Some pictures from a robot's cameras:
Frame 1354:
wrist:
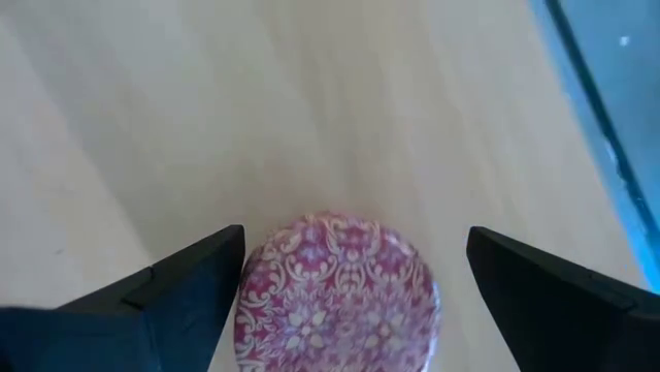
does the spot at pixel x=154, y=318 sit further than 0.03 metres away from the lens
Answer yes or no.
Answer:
yes
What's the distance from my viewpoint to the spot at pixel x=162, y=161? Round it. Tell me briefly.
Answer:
Maybe 0.25 metres.
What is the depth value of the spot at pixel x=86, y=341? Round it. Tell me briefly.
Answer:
0.05 metres or so.
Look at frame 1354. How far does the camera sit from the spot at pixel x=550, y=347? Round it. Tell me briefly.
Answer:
Around 0.07 metres.
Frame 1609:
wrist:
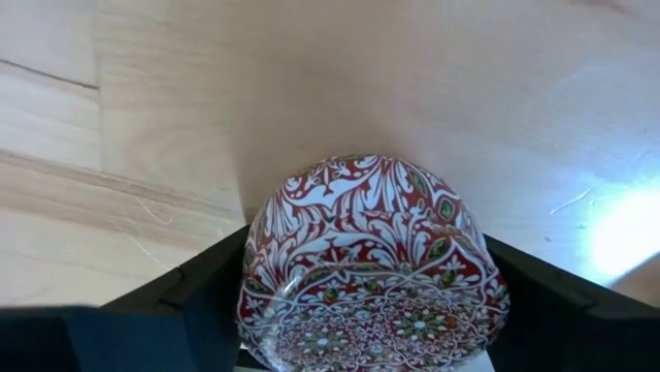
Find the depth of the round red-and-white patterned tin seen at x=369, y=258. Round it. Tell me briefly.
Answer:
Somewhere near 0.07 metres.
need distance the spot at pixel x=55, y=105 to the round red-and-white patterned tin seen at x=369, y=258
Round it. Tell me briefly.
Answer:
Close to 0.08 metres.
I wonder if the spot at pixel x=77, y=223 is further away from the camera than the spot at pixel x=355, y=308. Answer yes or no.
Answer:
yes
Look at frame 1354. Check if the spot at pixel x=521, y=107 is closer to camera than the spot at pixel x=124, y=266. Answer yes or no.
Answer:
yes
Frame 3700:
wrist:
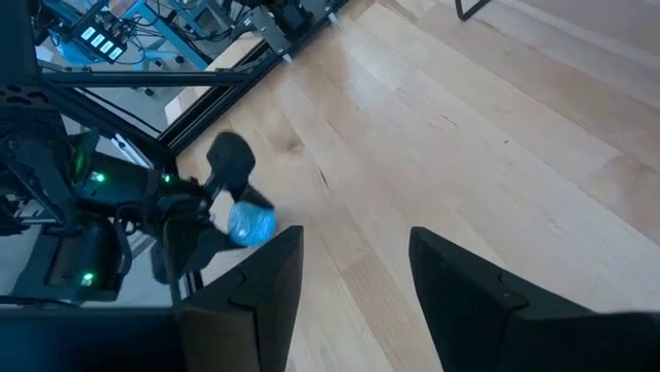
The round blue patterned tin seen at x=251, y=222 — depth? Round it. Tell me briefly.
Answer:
Maybe 0.39 metres.
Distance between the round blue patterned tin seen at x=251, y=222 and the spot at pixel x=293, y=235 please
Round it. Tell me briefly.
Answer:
Looks like 0.31 metres.
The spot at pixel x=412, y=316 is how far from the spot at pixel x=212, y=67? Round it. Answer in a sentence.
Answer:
It comes to 0.67 metres.
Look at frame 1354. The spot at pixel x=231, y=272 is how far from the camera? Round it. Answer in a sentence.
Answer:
That's 0.10 metres.
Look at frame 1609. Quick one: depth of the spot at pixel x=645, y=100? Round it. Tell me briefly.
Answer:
Roughly 0.08 metres.
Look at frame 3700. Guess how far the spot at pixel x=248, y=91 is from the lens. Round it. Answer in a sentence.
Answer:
The spot at pixel x=248, y=91 sits about 0.64 metres away.
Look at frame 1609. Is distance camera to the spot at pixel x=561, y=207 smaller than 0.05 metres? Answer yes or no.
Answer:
no
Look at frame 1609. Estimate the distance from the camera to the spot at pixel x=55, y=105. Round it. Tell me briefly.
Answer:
About 0.08 metres.
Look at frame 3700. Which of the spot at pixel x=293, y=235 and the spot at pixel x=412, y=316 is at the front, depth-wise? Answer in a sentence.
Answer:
The spot at pixel x=293, y=235 is closer to the camera.
